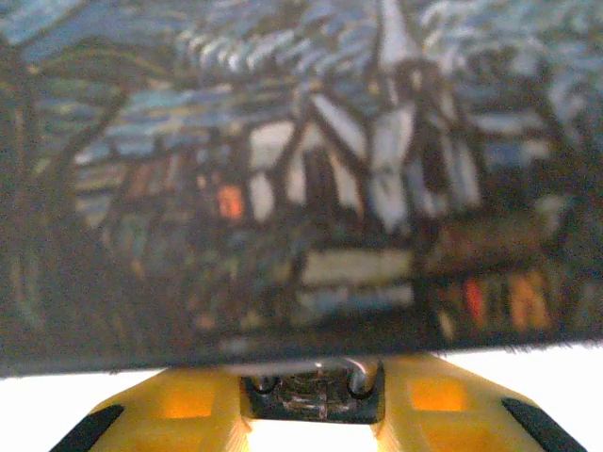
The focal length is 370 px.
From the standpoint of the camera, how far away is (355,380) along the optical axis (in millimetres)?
74

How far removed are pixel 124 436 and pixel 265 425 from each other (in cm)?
3.3

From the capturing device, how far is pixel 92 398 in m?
0.134

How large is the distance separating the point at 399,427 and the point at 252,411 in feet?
0.106

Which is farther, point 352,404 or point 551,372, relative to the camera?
point 551,372

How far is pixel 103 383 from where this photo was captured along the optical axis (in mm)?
133

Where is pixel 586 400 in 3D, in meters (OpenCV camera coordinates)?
(0.085, 0.053, 0.110)

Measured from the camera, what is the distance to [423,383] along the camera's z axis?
0.235 feet

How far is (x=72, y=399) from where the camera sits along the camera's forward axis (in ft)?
0.443

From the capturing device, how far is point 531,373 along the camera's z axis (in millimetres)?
112

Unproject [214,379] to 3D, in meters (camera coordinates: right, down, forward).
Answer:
(-0.018, 0.031, 0.073)

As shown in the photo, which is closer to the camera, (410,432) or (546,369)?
(410,432)

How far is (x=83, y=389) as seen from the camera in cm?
13.4

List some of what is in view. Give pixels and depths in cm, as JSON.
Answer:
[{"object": "padlock", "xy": [316, 394], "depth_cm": 7.4}]

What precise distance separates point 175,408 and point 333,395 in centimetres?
3.1

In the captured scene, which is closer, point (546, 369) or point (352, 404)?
point (352, 404)

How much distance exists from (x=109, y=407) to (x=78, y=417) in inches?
3.76

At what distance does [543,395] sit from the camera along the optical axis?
11.2 centimetres
